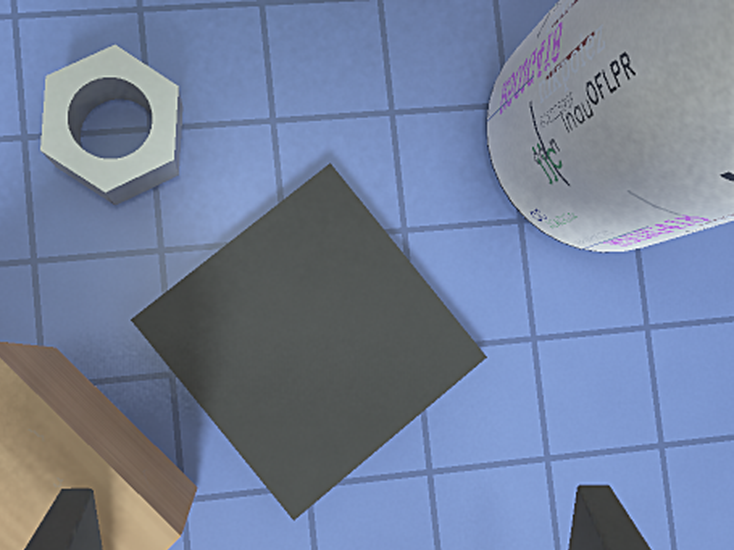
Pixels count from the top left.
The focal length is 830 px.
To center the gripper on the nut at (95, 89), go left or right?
left
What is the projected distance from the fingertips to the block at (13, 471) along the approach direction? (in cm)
0.9 cm
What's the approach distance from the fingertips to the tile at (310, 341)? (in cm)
6.4 cm
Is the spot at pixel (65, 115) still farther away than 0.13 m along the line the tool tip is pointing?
nope
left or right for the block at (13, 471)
left
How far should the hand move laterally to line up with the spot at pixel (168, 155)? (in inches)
1.3 in to the left
